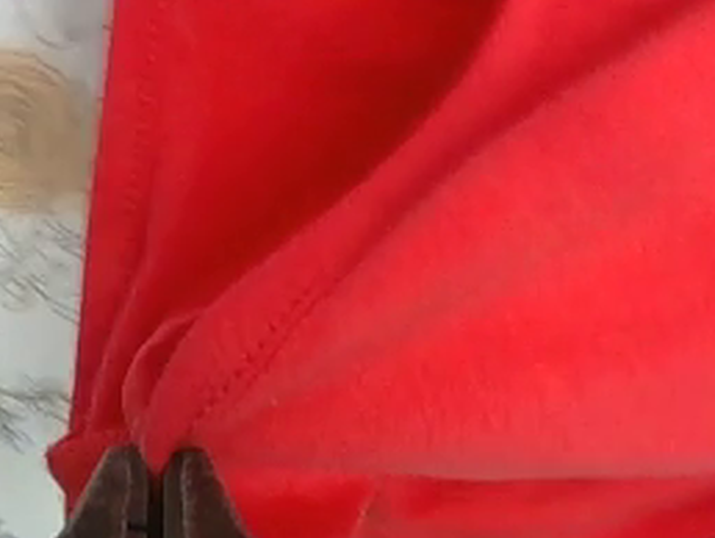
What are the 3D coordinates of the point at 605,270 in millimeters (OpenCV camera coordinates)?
(43, 1, 205)

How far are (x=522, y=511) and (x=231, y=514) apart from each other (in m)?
0.14

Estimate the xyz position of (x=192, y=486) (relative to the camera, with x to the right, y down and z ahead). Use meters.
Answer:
(-0.019, 0.025, 0.122)

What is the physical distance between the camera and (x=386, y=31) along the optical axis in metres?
0.23

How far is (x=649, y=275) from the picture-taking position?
0.683 ft

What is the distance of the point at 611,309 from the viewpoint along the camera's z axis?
0.21m

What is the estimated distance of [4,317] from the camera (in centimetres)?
27.4

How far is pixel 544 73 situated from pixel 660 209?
0.03 meters

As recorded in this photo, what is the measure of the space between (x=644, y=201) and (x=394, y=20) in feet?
0.20

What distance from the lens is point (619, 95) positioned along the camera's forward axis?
0.20 m

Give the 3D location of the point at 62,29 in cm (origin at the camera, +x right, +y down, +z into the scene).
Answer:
(-7.1, -5.8, 25.8)

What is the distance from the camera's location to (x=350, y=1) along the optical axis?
227 millimetres

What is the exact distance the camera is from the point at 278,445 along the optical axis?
186 mm

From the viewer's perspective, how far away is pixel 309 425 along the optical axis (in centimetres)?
18.7

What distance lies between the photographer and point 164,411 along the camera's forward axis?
171mm
